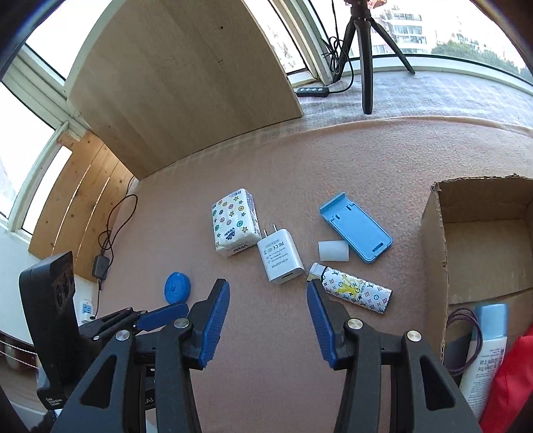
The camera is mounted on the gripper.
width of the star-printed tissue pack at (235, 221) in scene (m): 0.057
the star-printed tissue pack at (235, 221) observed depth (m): 0.238
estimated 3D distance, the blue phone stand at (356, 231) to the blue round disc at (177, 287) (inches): 9.5
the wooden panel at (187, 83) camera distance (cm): 28.4
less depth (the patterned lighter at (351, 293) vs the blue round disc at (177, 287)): patterned lighter
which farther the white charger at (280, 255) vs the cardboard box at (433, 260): white charger
